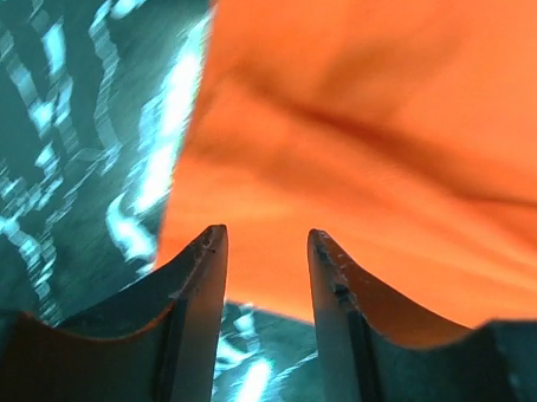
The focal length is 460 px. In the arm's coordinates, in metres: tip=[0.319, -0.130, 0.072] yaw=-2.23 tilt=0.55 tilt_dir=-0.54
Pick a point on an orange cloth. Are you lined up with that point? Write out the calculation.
Orange cloth: pixel (425, 92)
Going straight down, the gripper lands at: (278, 182)
Error right in the image ≈ 0.059 m
Error up in the image ≈ 0.042 m
Image right, in the arm's axes = (cos(yaw), sin(yaw)) = (cos(-2.23), sin(-2.23)) = (-0.612, -0.790)
Image up, in the arm's axes = (-sin(yaw), cos(yaw)) = (0.790, -0.612)
Move = error right × image right + error up × image up = 0.059 × (-0.612, -0.790) + 0.042 × (0.790, -0.612) = (-0.003, -0.072) m
New position = tip + move = (0.319, -0.130) + (-0.003, -0.072) = (0.316, -0.202) m
Length of the move = √((-0.003)² + (-0.072)²) = 0.072 m
Lined up (within 0.02 m)? 0.072 ≥ 0.02, so no
